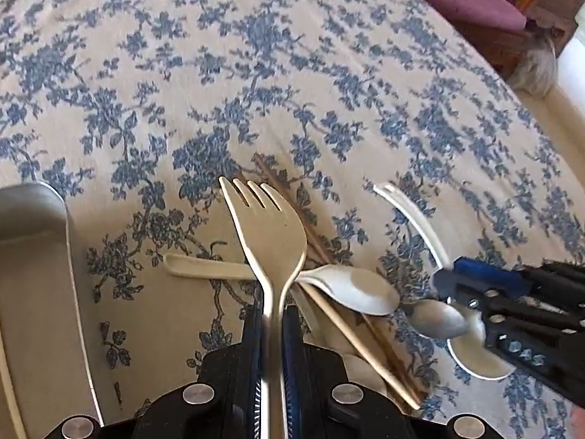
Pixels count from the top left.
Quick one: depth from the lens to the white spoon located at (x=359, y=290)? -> Around 23.2 cm.
